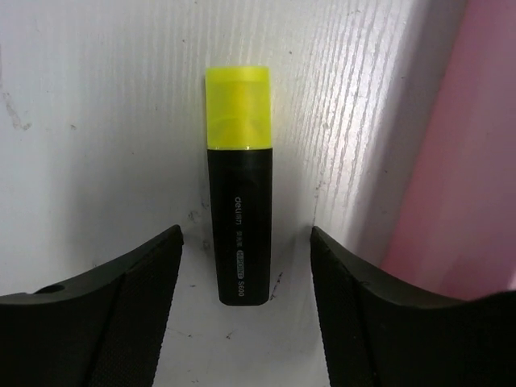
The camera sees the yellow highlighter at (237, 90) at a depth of 12.0 centimetres.
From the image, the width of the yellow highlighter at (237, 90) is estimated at 2.6 centimetres.
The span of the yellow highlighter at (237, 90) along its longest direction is 10.3 centimetres.
